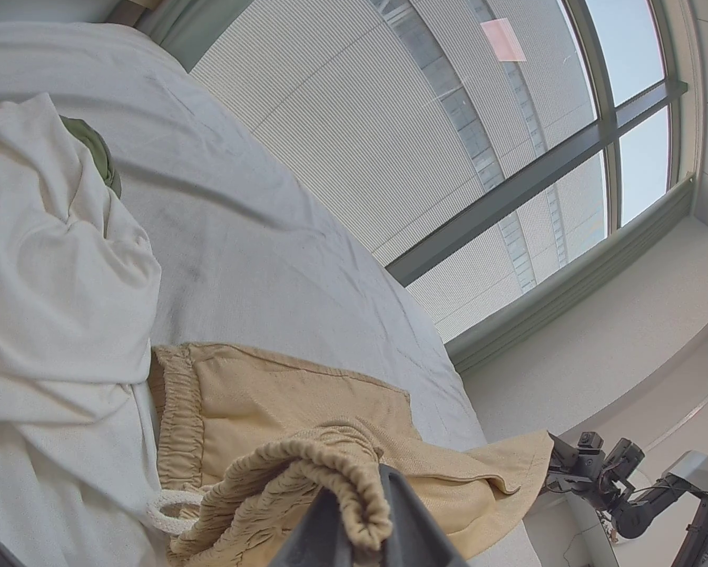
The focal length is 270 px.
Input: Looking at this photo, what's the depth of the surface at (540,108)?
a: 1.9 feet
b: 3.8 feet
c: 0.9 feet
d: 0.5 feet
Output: b
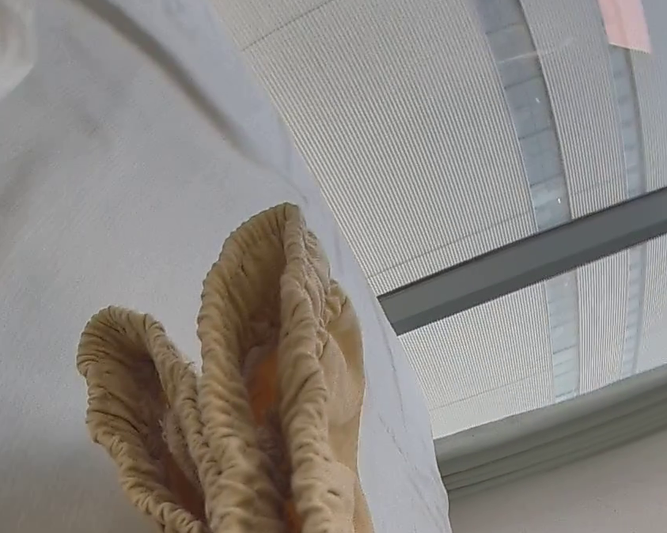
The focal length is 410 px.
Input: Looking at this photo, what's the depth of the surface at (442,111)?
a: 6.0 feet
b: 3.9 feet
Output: b
